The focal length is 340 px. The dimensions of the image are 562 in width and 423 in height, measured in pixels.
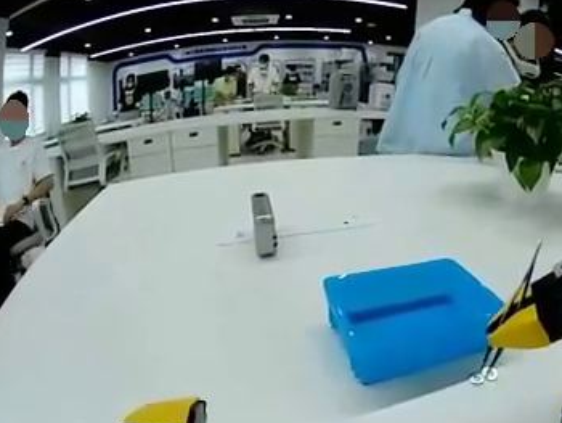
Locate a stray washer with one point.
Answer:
(479, 378)

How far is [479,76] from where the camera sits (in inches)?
40.75

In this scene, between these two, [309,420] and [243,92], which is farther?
[243,92]

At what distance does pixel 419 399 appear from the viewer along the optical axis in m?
0.249

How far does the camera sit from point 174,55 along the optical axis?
516.8 cm

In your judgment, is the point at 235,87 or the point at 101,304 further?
the point at 235,87

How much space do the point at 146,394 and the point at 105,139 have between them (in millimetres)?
2692

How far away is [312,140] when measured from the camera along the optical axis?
9.007 feet

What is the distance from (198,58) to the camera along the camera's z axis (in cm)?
522.1

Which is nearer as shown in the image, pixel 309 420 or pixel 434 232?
pixel 309 420

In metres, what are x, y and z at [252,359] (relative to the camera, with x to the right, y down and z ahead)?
(-0.036, 0.148, 0.327)

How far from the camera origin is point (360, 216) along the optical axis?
2.139 feet

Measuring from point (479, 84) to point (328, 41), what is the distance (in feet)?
15.426

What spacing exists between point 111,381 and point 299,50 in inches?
222.28

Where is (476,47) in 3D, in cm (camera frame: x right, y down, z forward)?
(67.4, -64.3, 101.0)

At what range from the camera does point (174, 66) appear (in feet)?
17.188

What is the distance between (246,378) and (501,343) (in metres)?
0.234

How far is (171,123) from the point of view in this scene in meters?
2.827
